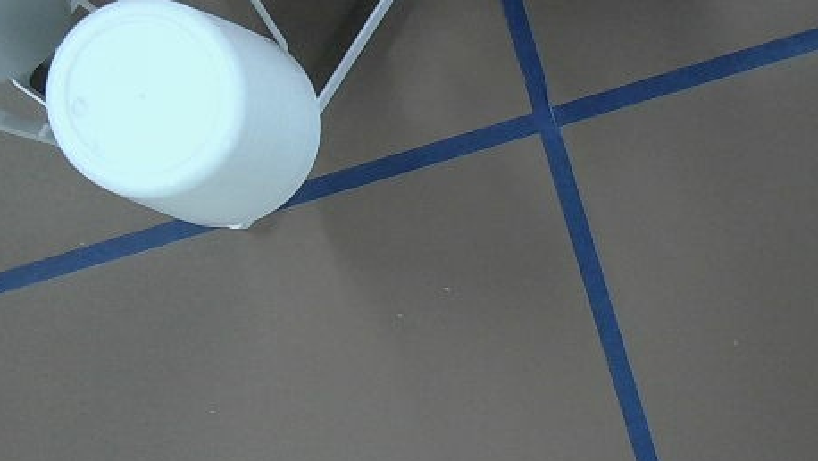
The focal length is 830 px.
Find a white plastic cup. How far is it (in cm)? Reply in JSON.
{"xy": [181, 109], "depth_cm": 23.5}
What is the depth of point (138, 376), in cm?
40.0
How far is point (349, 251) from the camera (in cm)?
39.5
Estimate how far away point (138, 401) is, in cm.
39.9
